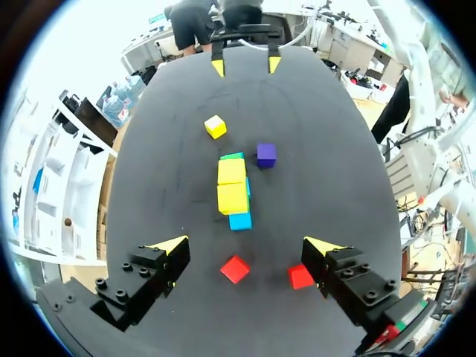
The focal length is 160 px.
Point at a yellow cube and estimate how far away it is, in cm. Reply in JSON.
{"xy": [216, 126], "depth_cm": 28.4}
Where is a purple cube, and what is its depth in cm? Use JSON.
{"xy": [266, 150], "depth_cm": 25.8}
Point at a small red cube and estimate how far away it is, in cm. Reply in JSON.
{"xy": [235, 269], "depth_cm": 19.8}
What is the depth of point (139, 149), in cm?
32.3
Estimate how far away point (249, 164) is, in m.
0.285
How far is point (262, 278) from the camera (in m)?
0.215
